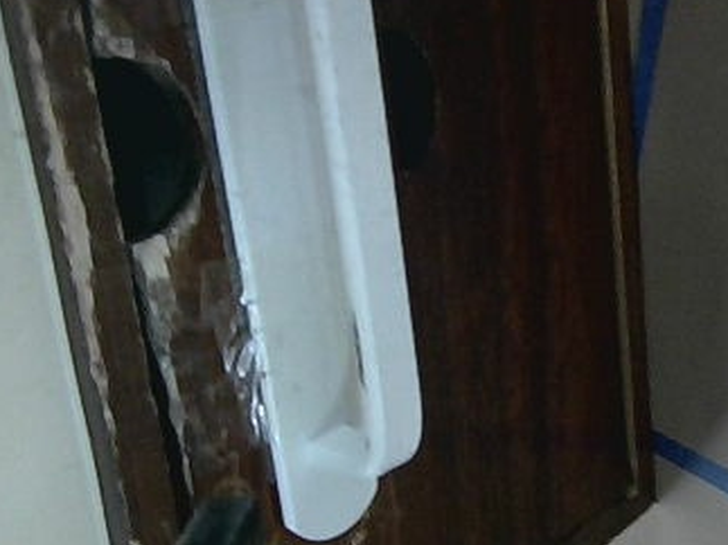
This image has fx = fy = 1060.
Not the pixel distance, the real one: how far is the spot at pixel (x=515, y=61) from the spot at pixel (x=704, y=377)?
It comes to 136mm.
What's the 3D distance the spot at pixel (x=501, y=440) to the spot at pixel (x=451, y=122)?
I'd say 100mm.
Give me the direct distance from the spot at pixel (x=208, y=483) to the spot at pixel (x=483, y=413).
97mm
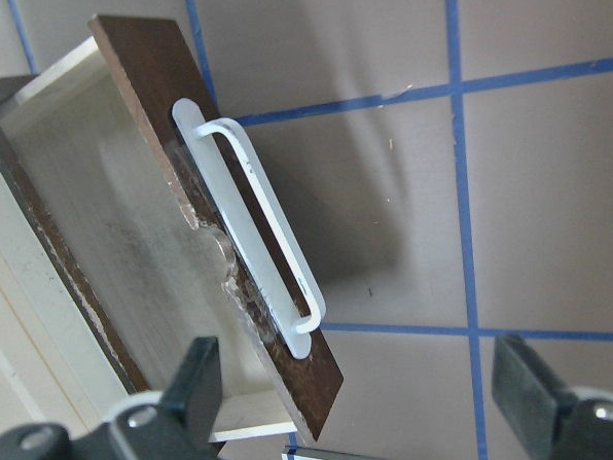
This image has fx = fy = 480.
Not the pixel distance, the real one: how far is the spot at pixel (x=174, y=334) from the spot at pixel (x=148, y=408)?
It comes to 337mm.
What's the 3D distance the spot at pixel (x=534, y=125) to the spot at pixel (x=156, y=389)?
I'd say 373mm.
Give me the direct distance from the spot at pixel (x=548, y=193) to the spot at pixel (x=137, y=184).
336mm
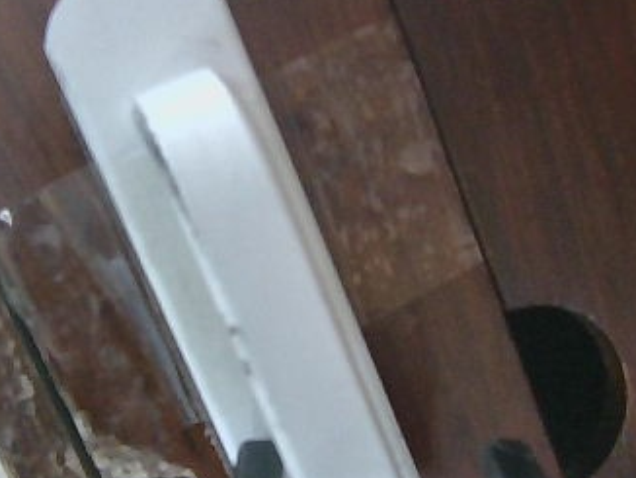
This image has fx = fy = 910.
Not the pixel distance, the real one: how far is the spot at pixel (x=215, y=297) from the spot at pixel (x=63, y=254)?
It comes to 40mm.
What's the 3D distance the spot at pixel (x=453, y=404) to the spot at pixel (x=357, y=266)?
I'd say 32mm.
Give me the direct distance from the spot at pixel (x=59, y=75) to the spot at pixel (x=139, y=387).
53mm
